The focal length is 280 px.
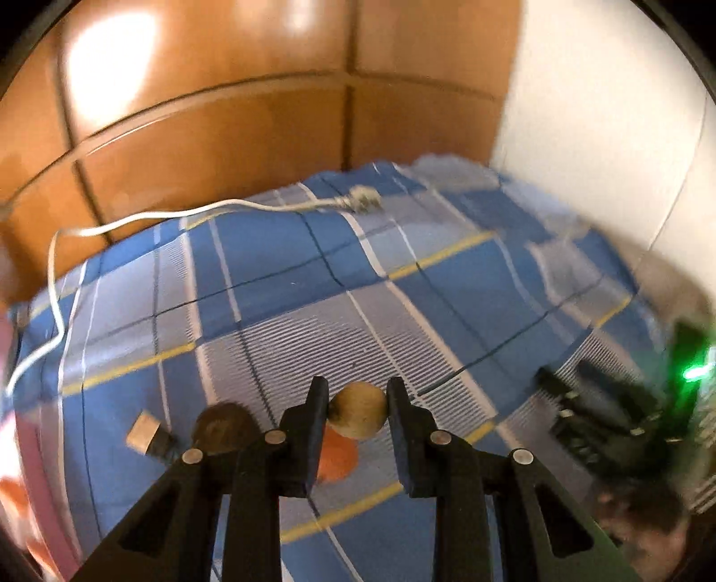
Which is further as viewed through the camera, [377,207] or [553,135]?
[553,135]

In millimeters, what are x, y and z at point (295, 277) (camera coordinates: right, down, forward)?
(-55, -31, 246)

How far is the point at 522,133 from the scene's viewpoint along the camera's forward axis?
430mm

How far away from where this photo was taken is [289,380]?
0.19 meters

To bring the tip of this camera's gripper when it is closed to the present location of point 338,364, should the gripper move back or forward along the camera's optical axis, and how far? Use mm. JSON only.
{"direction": "forward", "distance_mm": 65}

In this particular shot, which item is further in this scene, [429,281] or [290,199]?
[290,199]

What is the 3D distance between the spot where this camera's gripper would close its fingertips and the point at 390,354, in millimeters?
77

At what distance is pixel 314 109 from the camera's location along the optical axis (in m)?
0.30

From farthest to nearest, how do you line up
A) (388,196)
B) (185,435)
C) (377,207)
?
(388,196)
(377,207)
(185,435)

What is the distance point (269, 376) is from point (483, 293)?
0.684 feet

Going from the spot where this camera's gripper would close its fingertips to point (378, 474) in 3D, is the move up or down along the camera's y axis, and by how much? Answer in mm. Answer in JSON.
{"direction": "down", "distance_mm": 65}

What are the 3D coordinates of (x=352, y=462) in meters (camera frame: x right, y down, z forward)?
(-0.002, 0.081, 0.133)

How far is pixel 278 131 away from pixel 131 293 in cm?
27.5

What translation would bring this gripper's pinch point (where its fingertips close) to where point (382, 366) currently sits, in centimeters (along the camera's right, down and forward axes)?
(2.0, 0.5, 6.7)

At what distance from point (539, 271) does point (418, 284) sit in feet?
0.49

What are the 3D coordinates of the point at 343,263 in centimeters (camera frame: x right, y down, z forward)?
(-1.2, -4.6, 25.7)

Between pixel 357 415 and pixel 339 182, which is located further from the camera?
pixel 339 182

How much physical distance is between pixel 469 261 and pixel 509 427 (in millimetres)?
165

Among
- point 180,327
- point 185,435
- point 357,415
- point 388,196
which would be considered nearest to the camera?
point 357,415

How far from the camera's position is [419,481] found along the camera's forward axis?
0.200 feet

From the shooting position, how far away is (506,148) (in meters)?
0.49

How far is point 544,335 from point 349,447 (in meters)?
0.21

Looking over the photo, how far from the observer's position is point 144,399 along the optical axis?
158mm

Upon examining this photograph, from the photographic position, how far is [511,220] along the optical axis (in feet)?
1.16

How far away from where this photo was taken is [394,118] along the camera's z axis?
1.202ft

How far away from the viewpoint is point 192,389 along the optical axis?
171 millimetres

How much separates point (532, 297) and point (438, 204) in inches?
7.17
